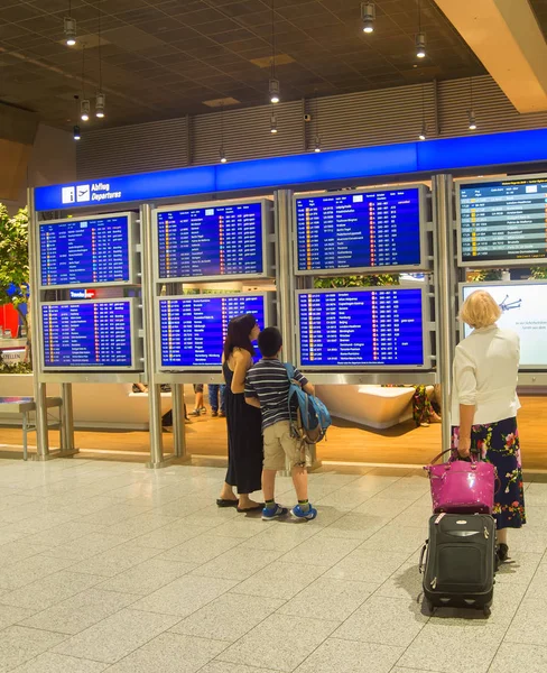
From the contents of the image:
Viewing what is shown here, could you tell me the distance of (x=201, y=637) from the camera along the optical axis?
3449 millimetres

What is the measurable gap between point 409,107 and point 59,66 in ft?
20.5

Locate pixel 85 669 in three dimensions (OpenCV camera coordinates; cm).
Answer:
(-72, 128, 316)

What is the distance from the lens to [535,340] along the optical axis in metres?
6.32

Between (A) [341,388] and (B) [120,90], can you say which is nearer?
(A) [341,388]

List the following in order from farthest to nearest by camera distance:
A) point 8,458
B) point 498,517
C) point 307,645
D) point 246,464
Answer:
point 8,458 → point 246,464 → point 498,517 → point 307,645

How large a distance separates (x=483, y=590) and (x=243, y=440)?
250 cm

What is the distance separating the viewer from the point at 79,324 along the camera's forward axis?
26.1 ft

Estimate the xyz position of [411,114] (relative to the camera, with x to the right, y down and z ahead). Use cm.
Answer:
(256, -409, 1517)

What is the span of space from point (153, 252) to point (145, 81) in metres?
7.91

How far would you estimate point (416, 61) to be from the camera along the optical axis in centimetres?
1361

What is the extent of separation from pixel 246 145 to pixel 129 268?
966 centimetres

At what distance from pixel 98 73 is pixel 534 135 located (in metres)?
9.49

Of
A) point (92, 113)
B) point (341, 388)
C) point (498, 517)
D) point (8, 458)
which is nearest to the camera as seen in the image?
point (498, 517)

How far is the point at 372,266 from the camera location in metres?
6.71

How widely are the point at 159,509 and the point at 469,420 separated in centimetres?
265

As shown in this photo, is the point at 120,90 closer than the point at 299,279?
No

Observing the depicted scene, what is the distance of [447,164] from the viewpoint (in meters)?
6.53

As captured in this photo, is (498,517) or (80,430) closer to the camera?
(498,517)

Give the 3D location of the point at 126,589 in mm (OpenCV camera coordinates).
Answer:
(-744, 1275, 4141)

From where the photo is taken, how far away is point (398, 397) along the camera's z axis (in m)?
9.80

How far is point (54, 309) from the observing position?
26.6 feet

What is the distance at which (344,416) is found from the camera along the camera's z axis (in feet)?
35.1
